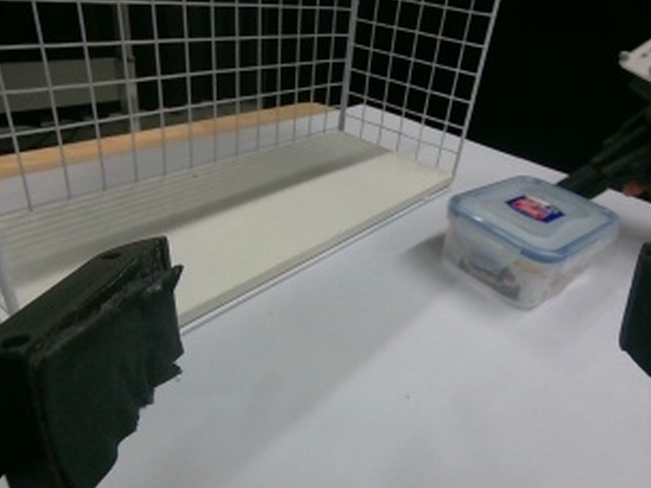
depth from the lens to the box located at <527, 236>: 29cm
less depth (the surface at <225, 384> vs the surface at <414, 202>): the surface at <225, 384>
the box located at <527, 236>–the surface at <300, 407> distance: 18cm
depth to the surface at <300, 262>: 32cm
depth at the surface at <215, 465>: 20cm
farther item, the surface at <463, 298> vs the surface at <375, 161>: the surface at <375, 161>
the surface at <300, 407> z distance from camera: 23cm
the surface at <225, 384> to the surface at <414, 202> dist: 25cm
